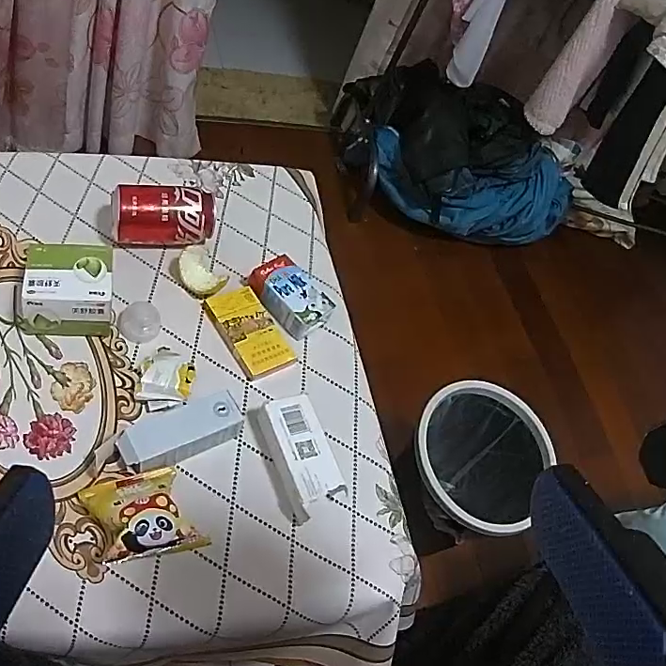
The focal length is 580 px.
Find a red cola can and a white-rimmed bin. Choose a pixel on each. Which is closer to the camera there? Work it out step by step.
Red cola can: at (153, 216), depth ~ 58.7 cm
White-rimmed bin: at (482, 444), depth ~ 91.7 cm
Compare the depths: 58.7 < 91.7
Answer: red cola can
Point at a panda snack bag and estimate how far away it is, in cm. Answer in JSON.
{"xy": [137, 513], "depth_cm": 40.3}
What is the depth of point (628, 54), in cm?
134.5
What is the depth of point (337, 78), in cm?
186.2
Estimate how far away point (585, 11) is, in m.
1.092
